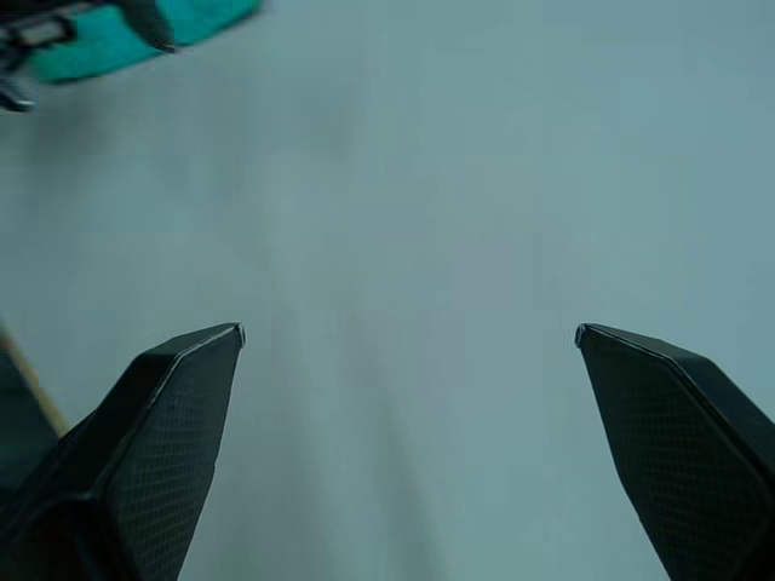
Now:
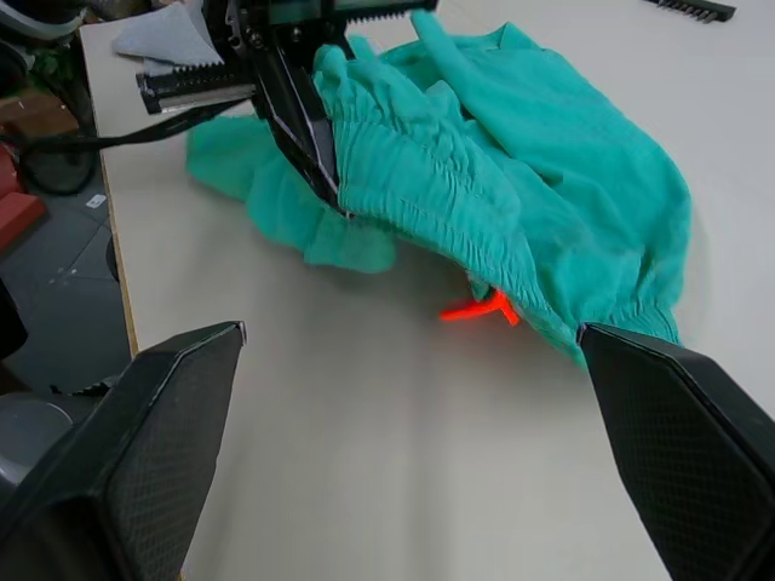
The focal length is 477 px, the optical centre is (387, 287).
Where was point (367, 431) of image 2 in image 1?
hidden
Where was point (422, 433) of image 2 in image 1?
[261, 324]
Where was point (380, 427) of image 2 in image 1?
hidden
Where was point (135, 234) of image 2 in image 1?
out of view
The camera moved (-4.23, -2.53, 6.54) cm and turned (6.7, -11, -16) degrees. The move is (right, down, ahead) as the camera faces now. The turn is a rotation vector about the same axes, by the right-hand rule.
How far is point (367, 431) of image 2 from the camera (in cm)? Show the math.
Match in image 1: hidden, so can't triangulate
Estimated depth ≈ 21.3 cm
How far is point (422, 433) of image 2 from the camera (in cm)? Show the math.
Match in image 1: (261, 324)
Lens distortion: small
With the camera's turn undone = (261, 324) rotated by (-6.7, 11, 16) degrees = (341, 355)
Parallax in x = 341 - 422 = -81 px
Pixels from centre = 341 - 387 = -46 px
Depth = (focal length · move right - pixels from centre · move ahead) / parallax = (477 · (-4.23) - (-46) · 6.54) / (-81) = (-2017.71 - (-300.84)) / (-81) = -1716.87 / (-81) = 21.2 cm
